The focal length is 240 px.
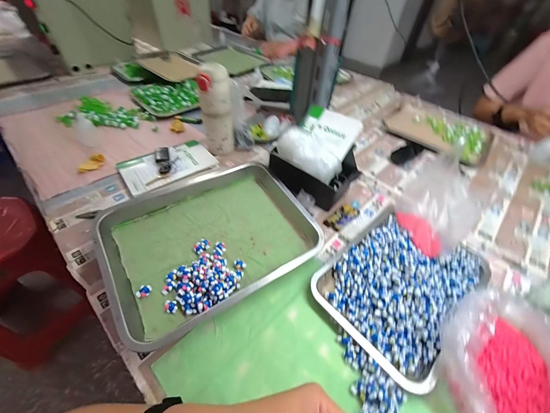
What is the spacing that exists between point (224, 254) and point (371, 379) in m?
0.293

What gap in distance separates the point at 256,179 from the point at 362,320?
0.351 metres

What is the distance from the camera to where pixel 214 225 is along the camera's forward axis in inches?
19.14

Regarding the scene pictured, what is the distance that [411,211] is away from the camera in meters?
0.505

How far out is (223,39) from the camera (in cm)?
124.3

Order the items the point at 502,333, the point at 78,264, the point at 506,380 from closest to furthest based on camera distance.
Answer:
the point at 506,380 → the point at 502,333 → the point at 78,264

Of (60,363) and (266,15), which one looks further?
(266,15)

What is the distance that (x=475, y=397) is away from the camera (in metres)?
0.287

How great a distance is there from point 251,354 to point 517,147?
3.313ft

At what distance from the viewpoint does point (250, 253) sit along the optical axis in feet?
1.514

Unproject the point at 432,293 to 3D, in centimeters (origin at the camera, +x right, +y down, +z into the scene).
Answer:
(25.0, 13.8, 38.5)

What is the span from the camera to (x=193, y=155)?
23.80 inches

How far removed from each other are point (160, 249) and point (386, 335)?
0.403 m

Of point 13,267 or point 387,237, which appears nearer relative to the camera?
point 387,237

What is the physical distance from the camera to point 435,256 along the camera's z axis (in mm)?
425

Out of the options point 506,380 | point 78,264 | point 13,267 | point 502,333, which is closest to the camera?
point 506,380

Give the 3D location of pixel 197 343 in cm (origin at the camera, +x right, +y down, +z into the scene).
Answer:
(-11.3, 20.0, 35.4)

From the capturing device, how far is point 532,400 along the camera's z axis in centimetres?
31.1

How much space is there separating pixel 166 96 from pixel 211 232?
0.579 meters

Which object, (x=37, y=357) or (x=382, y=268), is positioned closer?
(x=382, y=268)

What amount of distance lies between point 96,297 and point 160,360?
0.517ft

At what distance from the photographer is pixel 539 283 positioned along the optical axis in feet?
1.490

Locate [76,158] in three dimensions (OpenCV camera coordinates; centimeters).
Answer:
(-55.1, -13.3, 67.3)
